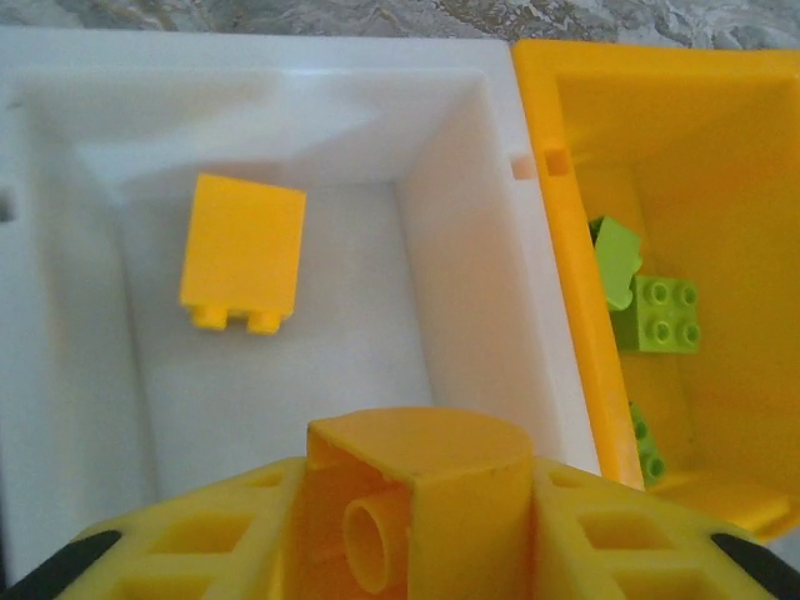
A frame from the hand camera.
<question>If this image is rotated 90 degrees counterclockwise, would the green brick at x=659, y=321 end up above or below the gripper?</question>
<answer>above</answer>
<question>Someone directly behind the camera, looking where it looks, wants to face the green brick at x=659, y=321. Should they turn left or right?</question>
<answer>right</answer>
